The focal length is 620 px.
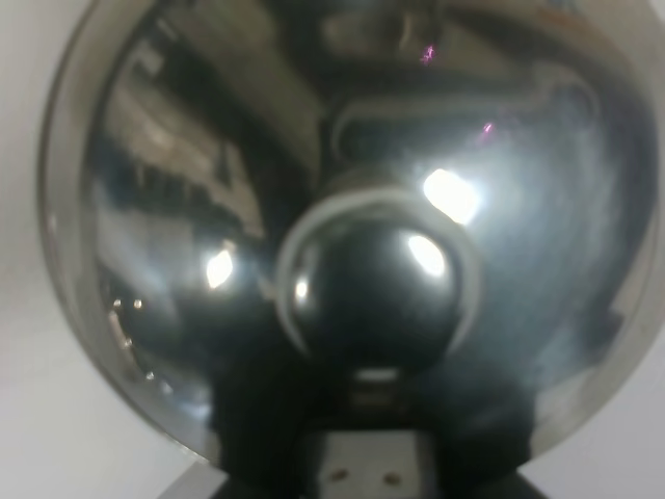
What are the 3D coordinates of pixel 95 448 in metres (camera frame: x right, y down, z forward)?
(-0.121, 0.099, 0.324)

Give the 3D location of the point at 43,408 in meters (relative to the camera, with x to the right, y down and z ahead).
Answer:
(-0.124, 0.066, 0.271)

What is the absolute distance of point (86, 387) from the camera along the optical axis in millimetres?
278

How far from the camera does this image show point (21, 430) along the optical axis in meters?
0.276

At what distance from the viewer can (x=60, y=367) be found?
0.848 feet

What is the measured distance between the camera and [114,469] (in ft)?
1.165

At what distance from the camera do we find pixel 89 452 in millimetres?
324

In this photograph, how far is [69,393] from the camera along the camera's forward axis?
0.901 feet

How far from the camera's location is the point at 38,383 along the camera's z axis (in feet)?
0.845

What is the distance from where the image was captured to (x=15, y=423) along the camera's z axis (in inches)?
10.59

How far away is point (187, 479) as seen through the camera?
431 mm
